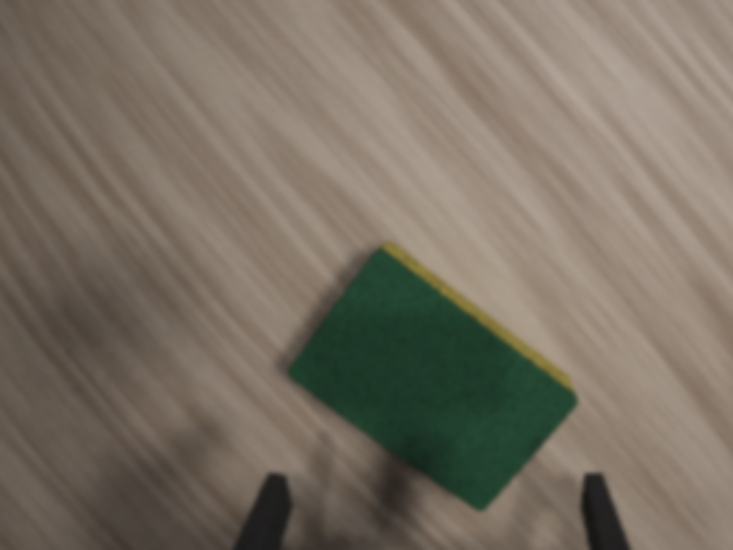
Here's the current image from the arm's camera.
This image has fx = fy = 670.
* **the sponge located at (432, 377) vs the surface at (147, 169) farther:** surface at (147, 169)
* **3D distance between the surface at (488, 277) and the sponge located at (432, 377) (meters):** 0.054
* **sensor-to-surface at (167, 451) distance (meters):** 0.336
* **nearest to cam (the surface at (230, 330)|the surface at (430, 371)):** surface at (430, 371)
